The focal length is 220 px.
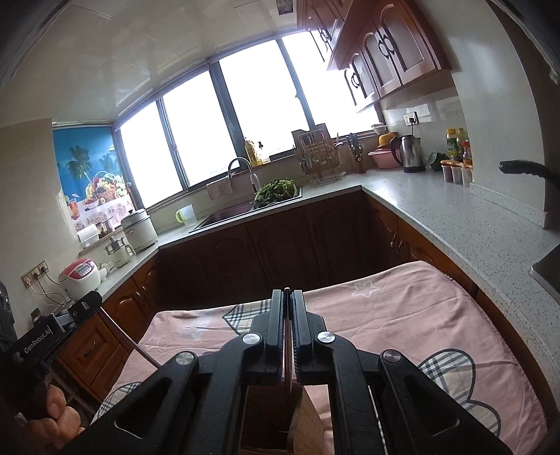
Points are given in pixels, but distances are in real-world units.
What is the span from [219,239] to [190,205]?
58.3 centimetres

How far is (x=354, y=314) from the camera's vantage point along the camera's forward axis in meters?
0.392

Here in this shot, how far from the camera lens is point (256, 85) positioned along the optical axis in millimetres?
1592

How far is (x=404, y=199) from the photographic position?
0.718 m

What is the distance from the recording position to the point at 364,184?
1.099 metres

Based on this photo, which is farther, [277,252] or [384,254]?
[277,252]

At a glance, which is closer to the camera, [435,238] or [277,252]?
[435,238]

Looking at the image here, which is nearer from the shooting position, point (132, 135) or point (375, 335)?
point (375, 335)

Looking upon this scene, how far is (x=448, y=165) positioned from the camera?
696 mm

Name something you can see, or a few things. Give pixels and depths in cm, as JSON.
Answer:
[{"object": "brown wooden holder", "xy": [266, 417], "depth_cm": 15.6}]

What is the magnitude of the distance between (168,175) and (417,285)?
2302 millimetres

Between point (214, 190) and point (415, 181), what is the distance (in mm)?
1520

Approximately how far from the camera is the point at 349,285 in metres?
0.478

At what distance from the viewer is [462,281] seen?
34.8 cm

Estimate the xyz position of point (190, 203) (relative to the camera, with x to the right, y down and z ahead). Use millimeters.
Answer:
(-870, -335, 1846)

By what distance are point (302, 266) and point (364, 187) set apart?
2.022 feet

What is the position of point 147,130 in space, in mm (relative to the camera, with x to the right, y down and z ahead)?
(-1490, -1185, 1767)

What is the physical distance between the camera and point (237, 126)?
1738mm
